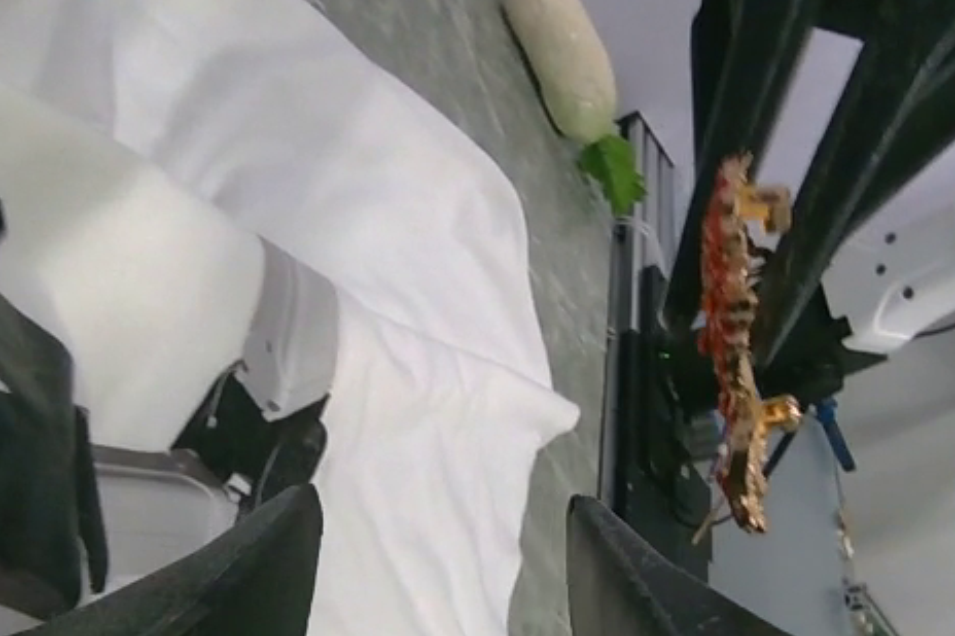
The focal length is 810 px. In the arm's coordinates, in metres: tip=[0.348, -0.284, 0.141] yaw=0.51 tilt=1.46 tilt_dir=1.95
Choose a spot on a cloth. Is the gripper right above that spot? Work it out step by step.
Cloth: pixel (138, 23)
Where the gripper would land: (440, 510)
Offset right in the picture: about -0.044 m
Offset up in the picture: about 0.200 m
Picture right, in the arm's axes = (cos(yaw), sin(yaw)) = (cos(0.51), sin(0.51)) = (0.873, 0.488)
Picture up, in the arm's axes = (-sin(yaw), cos(yaw)) = (-0.488, 0.873)
Move = offset right * picture right + offset up * picture up = -0.044 * (0.873, 0.488) + 0.200 * (-0.488, 0.873) = (-0.136, 0.153) m
Goal = tip + move = (0.348, -0.284) + (-0.136, 0.153) = (0.212, -0.131) m
Distance to move = sqrt((-0.136)^2 + 0.153^2) = 0.205 m
Lined up (within 0.02 m)? 0.205 >= 0.02, so no
